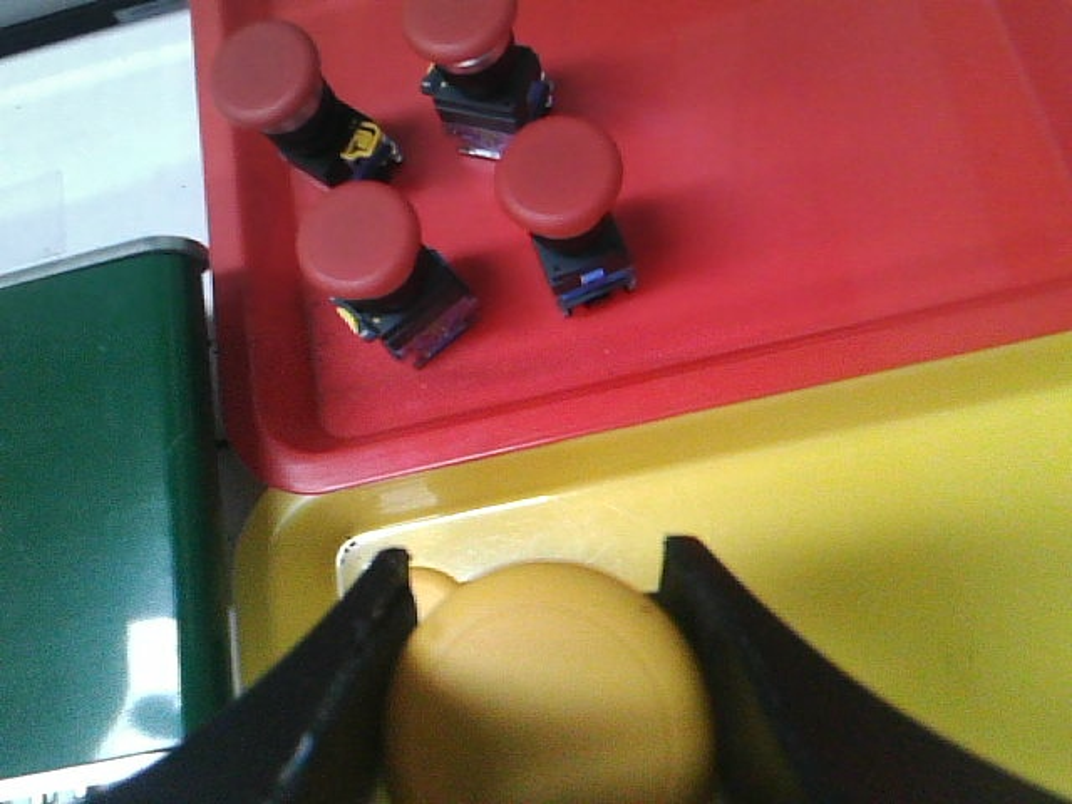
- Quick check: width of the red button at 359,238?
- about 3.8 centimetres
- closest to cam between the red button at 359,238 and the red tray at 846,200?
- the red button
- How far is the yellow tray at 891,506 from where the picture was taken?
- about 27.8 centimetres
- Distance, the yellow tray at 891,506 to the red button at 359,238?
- about 19.5 centimetres
